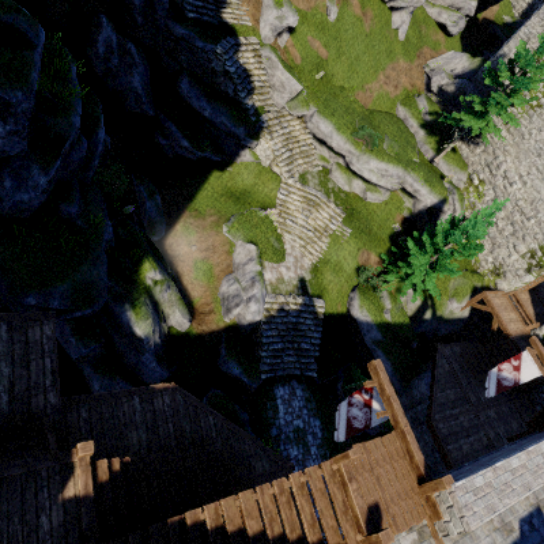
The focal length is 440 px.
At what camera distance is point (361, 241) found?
26.0 metres

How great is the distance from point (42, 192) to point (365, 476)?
39.8 feet

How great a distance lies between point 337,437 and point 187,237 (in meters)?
13.3

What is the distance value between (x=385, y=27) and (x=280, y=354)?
2461cm

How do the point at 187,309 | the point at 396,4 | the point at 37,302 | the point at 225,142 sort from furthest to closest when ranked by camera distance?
the point at 396,4, the point at 225,142, the point at 187,309, the point at 37,302

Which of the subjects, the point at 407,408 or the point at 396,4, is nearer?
the point at 407,408

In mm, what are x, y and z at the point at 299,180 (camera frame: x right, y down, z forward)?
(1740, -5561, 25879)

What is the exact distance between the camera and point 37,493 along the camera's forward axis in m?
9.49

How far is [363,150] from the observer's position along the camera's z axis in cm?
2661

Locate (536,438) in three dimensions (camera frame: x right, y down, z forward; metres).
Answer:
(8.85, 5.52, 14.19)

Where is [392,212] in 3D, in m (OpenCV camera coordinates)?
(7.87, -3.90, 27.73)

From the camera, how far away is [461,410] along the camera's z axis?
74.9 ft

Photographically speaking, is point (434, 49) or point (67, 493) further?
point (434, 49)

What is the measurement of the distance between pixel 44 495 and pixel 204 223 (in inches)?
616

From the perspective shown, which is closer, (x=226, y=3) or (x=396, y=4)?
(x=226, y=3)

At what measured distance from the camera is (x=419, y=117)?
30468 mm

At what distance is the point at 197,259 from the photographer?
22.8 metres

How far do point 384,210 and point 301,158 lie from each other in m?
6.28

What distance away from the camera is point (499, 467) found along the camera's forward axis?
36.9 feet

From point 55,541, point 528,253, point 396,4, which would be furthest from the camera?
point 396,4

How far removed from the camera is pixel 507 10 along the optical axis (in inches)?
1579

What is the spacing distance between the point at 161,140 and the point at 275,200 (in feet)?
22.7

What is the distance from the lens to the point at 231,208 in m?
23.9
